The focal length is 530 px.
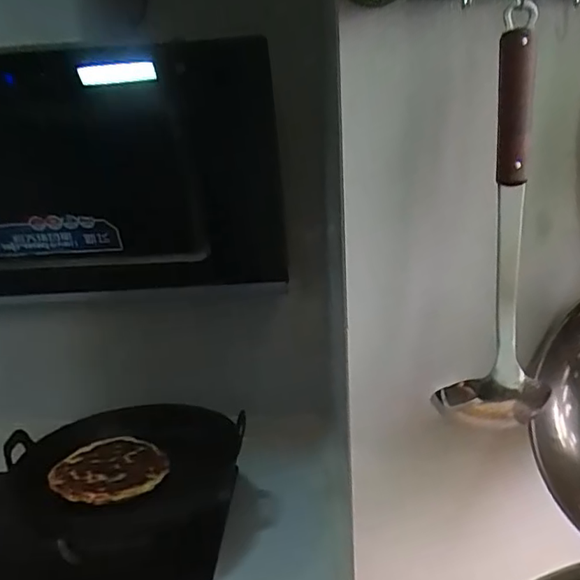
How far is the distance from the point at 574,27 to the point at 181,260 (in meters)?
0.656

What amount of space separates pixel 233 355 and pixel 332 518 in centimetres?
39.0

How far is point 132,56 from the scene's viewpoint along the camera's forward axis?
63.6cm

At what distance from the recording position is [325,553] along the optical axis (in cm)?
75.8

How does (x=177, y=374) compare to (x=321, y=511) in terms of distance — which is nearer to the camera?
(x=321, y=511)

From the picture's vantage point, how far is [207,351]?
1080 mm

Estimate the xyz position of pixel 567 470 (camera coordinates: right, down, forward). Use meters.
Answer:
(0.230, 0.149, 0.442)

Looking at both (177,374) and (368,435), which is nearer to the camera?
(368,435)

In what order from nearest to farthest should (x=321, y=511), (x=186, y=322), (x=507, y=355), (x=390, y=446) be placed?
(x=507, y=355) → (x=390, y=446) → (x=321, y=511) → (x=186, y=322)

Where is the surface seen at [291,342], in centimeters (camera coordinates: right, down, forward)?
(0.3, 10.7, 107.8)

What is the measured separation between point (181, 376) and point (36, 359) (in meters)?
0.287

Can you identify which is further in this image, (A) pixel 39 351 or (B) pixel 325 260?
(A) pixel 39 351

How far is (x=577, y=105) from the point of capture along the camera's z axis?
0.493m

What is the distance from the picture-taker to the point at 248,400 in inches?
45.25

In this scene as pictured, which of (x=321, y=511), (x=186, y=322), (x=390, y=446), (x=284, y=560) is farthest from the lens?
(x=186, y=322)

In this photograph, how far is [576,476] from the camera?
0.439 metres

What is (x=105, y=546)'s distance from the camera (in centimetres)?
74.5

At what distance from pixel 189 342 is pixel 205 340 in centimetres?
3.1

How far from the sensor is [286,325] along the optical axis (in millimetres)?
1047

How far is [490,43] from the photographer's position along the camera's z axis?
0.415 meters

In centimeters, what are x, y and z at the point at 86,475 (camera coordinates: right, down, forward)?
(-31.5, 28.7, 82.3)

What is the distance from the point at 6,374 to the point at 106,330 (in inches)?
9.95

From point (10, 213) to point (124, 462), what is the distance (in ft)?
1.486
